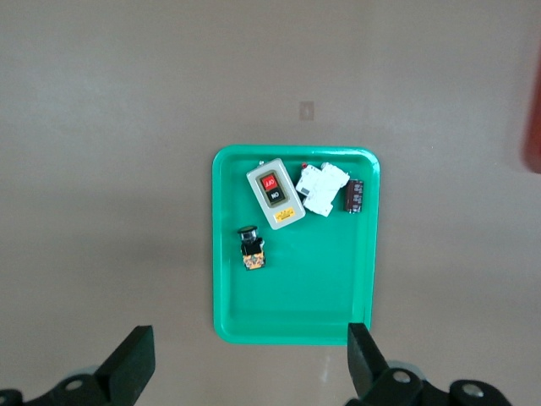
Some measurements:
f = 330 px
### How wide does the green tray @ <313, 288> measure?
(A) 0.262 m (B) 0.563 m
A

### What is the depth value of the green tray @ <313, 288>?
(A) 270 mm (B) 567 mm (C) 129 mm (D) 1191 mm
B

